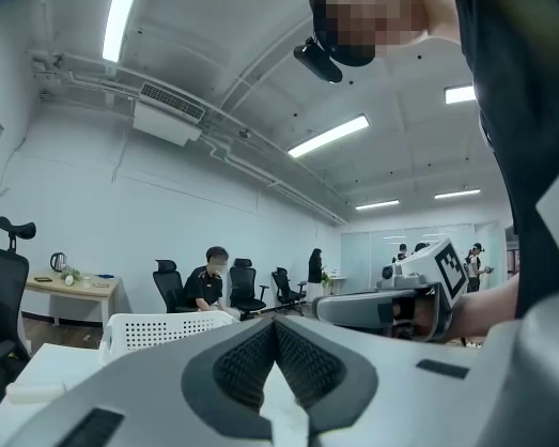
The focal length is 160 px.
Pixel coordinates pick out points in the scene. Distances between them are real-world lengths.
Compute the norm of the vector from pixel x=141, y=125 to pixel x=274, y=135. No need to be exact. Reply in plain English.
=> The real-world distance between pixel x=141, y=125 and pixel x=274, y=135 is approximately 2.4 m.
Which is at a greater distance from the camera, pixel x=373, y=180 or pixel x=177, y=207? Reply in plain English.
=> When pixel x=373, y=180 and pixel x=177, y=207 are compared by camera distance, the farther is pixel x=373, y=180.
At which pixel can you see the basket, and how far away, in m?
=> x=162, y=332, 0.4 m
